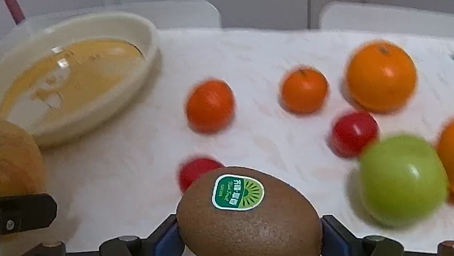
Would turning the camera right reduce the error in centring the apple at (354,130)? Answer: yes
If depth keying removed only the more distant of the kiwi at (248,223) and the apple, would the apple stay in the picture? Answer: no
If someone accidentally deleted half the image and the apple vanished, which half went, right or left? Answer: right
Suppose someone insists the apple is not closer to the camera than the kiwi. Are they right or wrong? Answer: right
